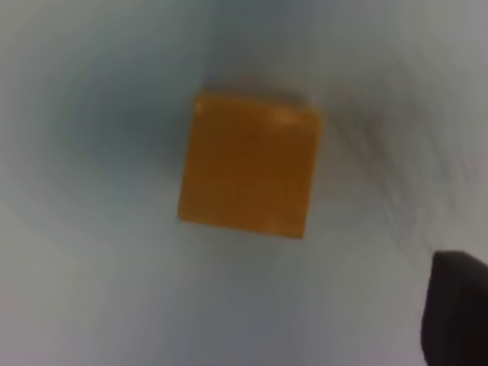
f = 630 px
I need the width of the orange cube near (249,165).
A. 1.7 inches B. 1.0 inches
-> A
